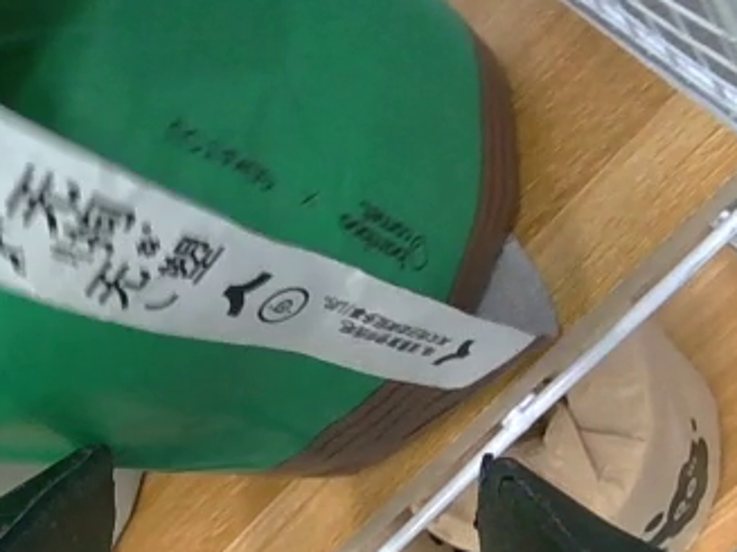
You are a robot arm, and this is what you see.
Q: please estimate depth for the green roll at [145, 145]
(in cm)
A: Approximately 11.2 centimeters.
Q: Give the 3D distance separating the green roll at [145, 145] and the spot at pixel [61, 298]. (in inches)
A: Straight line: 0.9 inches.
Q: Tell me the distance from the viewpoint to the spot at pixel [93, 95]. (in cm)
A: About 10.6 centimeters from the camera.
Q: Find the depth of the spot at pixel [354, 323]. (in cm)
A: About 14.3 centimeters.
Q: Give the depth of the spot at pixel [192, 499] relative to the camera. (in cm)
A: 23.0 centimeters from the camera.
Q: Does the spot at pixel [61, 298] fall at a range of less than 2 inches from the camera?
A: No
